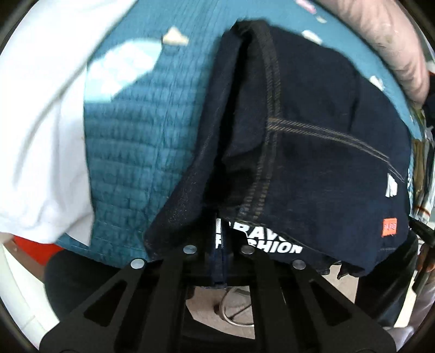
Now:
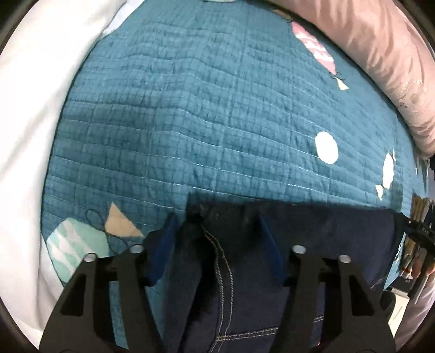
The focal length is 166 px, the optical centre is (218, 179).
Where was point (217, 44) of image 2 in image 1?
out of view
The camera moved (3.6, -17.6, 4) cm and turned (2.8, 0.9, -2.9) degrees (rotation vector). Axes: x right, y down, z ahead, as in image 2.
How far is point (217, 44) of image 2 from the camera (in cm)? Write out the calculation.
Same point in image 1: out of view, so can't triangulate
Depth ≈ 13.6 cm
